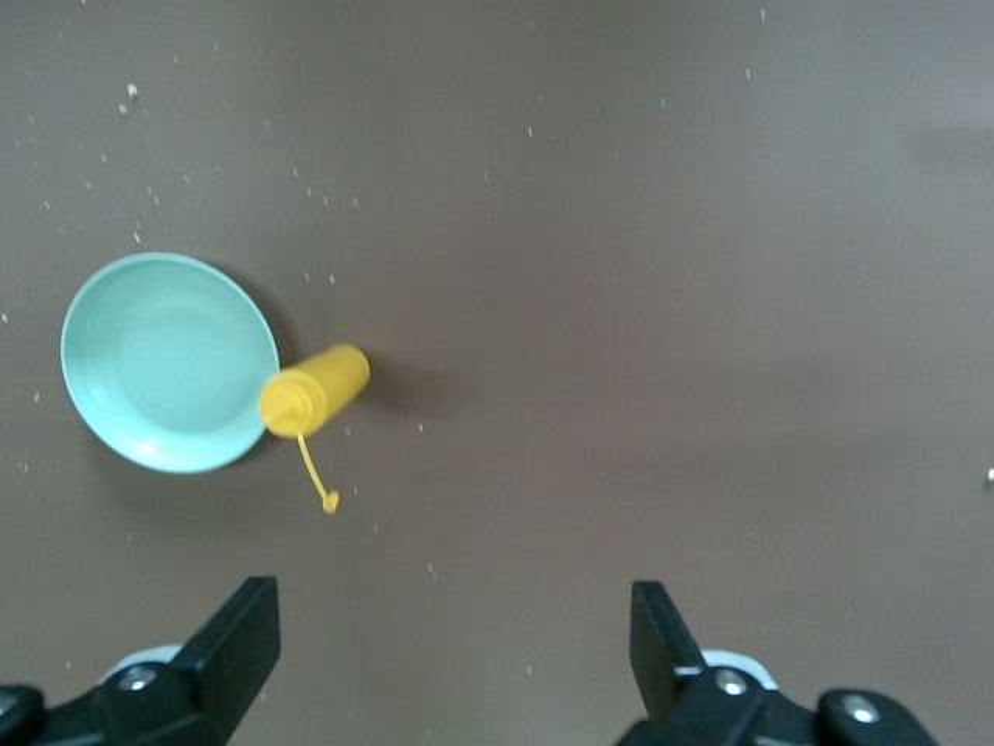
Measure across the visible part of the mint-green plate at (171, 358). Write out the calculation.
True size ≈ 19.8 cm
Edges: (143, 465), (191, 259)
Apparent size = √((191 - 143)² + (465 - 259)²) = 212 px
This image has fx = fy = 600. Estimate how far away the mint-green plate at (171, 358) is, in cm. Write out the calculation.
Depth = focal length × true size / apparent size = 600 × 19.8 / 212 = 56.0 cm
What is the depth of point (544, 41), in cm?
49.4
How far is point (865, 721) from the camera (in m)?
0.093
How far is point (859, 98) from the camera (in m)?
0.496
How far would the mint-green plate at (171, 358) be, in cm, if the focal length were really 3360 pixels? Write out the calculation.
Depth = focal length × true size / apparent size = 3360 × 19.8 / 212 = 313.8 cm
